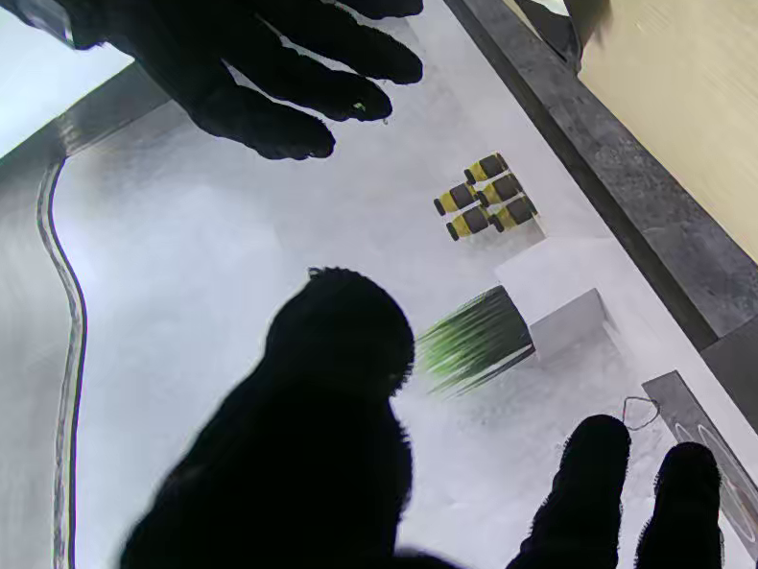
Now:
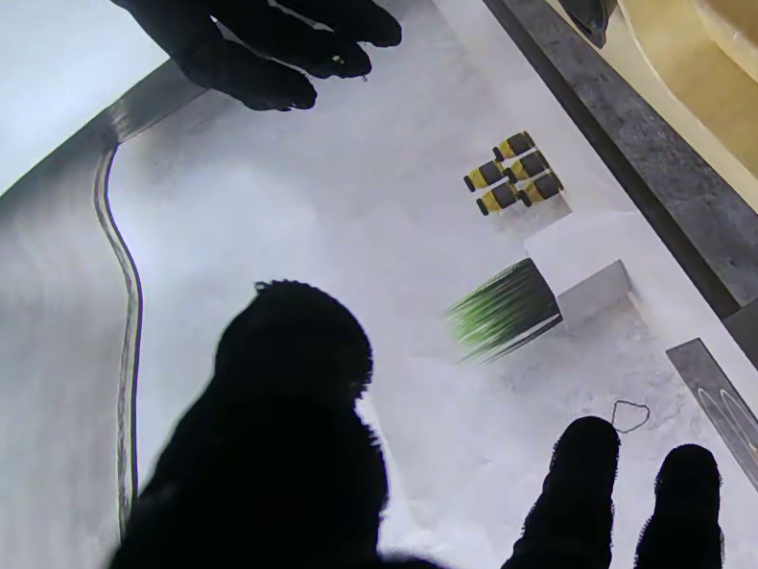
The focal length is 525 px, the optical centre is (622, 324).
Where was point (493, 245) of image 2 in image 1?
[463, 271]
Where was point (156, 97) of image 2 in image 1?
[108, 109]
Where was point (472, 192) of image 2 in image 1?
[442, 216]
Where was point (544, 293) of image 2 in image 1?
[516, 322]
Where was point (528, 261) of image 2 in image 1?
[499, 288]
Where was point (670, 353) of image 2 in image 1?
[646, 386]
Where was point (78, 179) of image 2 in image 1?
[20, 195]
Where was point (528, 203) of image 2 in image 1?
[500, 228]
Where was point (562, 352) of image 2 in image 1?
[535, 385]
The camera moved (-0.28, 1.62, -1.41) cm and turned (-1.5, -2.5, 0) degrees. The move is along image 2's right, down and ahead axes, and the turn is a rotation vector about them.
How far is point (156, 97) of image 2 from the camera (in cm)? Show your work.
Match in image 1: (108, 109)
Lens distortion: too large to triangulate
Depth by eye: about 89.4 cm
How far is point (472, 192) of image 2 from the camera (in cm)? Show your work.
Match in image 1: (442, 216)
Lens distortion: small
Without the rotation = (442, 216) rotated by (1.5, 2.5, 0) degrees = (466, 203)
Parallax in y = 203 - 192 = 11 px
Pixels from centre = 203 - 324 = -121 px
Depth = (focal length * move down - pixels from centre * move ahead) / parallax = (525 * 1.62 - (-121) * (-1.41)) / 11 = (850.5 - 170.61) / 11 = 679.89 / 11 = 61.8 cm
